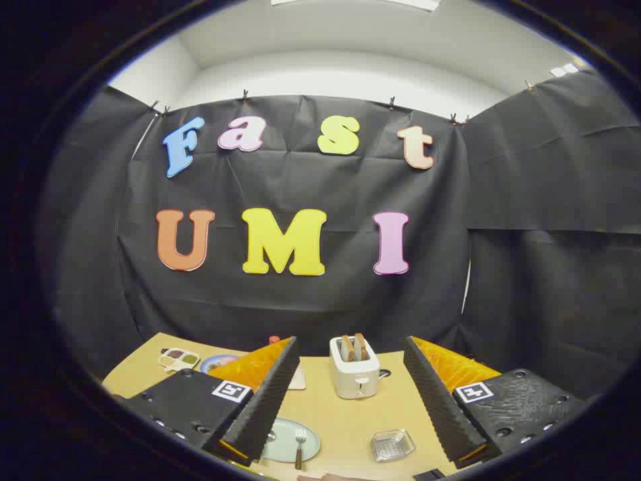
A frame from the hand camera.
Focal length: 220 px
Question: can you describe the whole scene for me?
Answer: a two-jawed gripper with orange and black fingers is hovering over a light wood table with kitchen things on it, including a plate with a fork and a clear container. behind it, black cloth hangs across the wall with big colourful letters on it. the view is round and stretched, like a fisheye lens.

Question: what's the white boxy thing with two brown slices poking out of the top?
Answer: it's a toaster with two slices of bread in it.

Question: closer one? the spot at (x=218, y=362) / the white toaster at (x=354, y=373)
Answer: That's the white toaster.

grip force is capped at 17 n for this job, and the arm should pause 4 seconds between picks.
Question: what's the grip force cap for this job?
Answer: the grip force is capped at 17 n.

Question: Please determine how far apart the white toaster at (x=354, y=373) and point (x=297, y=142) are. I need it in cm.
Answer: About 102.6 centimetres, straight-line.

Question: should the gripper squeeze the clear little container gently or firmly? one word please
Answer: gently

